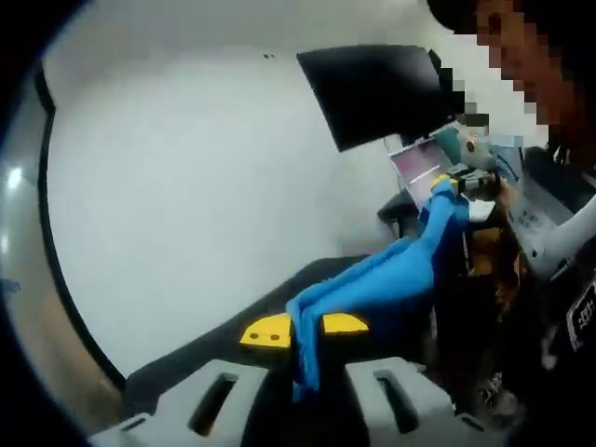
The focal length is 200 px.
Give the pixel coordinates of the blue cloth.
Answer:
(373, 279)

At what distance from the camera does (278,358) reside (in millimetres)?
63

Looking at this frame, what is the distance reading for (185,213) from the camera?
740mm

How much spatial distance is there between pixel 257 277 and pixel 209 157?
614 mm

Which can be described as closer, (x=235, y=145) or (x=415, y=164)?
(x=415, y=164)

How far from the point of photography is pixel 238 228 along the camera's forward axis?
2.843 feet

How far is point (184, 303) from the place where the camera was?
676mm

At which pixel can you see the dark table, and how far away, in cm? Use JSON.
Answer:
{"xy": [186, 358], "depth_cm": 51.1}

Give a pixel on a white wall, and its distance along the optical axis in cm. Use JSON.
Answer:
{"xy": [186, 187], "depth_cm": 75.6}

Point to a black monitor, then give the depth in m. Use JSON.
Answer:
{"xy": [373, 88], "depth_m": 0.514}

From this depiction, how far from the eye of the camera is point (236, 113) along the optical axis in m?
0.935

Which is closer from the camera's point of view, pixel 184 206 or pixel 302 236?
pixel 184 206

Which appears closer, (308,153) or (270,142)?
(270,142)

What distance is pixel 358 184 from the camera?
137.6 cm

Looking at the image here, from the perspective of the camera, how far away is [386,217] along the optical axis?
1.447 meters

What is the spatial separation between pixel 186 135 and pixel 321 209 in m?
0.850

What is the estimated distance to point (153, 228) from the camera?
64.9 cm

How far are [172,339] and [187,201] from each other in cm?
61.4

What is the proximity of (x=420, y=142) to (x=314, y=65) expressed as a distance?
0.514m

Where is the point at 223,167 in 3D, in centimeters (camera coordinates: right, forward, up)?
(-37.4, 86.5, 27.4)

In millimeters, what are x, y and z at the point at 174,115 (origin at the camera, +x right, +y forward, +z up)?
(-653, 739, 560)
